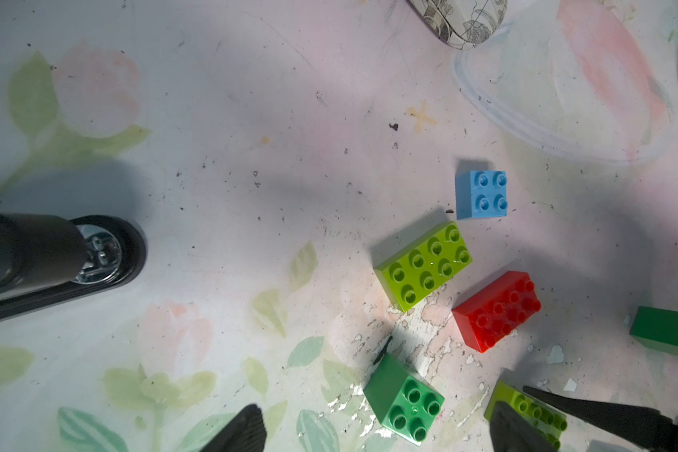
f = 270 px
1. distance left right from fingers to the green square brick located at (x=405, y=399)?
That's 1.8 cm to the right.
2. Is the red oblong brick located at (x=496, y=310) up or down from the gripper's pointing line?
Move down.
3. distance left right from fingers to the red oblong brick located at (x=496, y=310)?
That's 9.2 cm to the right.
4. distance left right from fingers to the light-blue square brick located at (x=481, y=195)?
That's 7.8 cm to the right.
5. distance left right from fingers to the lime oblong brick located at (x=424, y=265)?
That's 3.3 cm to the right.
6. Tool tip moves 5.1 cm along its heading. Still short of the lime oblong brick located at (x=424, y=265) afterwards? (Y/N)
Y
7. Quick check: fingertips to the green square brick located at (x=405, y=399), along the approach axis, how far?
Roughly 4.5 cm ahead of the tips.
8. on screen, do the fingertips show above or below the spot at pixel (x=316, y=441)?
The fingertips appear above the spot at pixel (x=316, y=441) in the image.
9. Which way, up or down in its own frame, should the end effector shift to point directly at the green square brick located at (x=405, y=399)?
Move the gripper down.
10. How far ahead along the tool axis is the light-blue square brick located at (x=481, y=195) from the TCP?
13.3 cm.
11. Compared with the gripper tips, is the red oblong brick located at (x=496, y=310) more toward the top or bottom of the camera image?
The red oblong brick located at (x=496, y=310) is closer to the top edge than the gripper tips.
